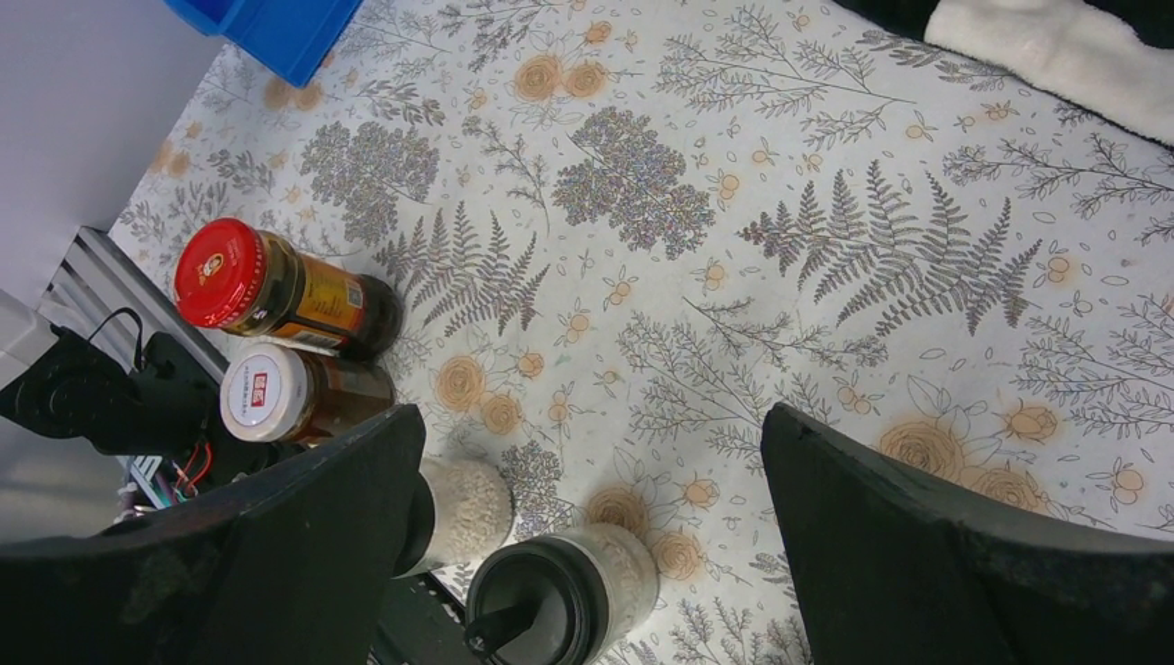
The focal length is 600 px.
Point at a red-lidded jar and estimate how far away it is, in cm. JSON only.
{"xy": [258, 284], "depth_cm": 33.7}
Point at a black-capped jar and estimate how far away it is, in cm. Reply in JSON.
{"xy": [561, 603], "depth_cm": 25.6}
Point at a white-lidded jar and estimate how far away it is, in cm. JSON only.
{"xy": [277, 394], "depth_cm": 35.8}
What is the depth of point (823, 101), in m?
0.371
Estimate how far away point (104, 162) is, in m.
0.621
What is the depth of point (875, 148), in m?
0.353
